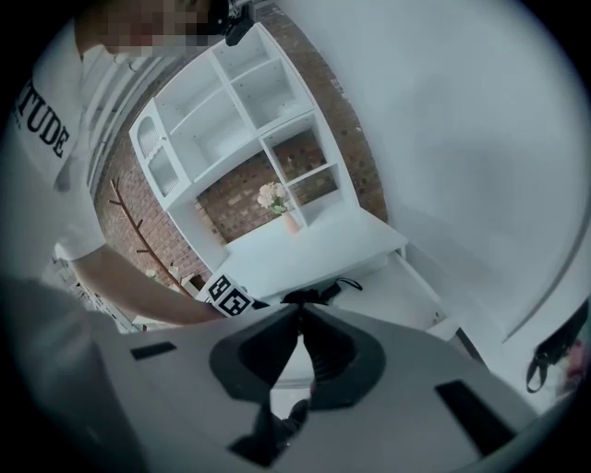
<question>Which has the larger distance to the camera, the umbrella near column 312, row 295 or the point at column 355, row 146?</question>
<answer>My answer is the point at column 355, row 146.</answer>
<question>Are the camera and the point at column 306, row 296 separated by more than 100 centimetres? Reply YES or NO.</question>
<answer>NO</answer>
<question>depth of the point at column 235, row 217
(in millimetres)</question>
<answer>About 998 millimetres.</answer>
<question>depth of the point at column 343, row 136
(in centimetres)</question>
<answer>That's 77.1 centimetres.</answer>
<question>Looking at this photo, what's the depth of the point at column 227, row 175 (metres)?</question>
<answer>Maybe 0.860 metres.</answer>
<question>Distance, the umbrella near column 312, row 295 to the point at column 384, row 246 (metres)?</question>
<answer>Looks like 0.269 metres.</answer>
